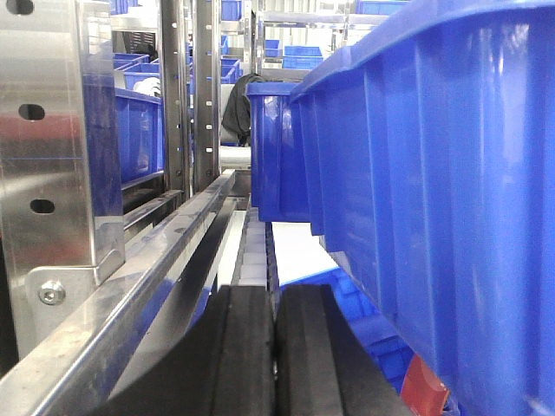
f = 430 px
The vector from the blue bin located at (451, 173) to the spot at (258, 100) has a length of 39.8 cm.
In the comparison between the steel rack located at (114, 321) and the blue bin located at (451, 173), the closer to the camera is the blue bin.
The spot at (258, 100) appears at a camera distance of 54.7 cm.
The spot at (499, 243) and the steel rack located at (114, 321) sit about 19.0 cm from each other.
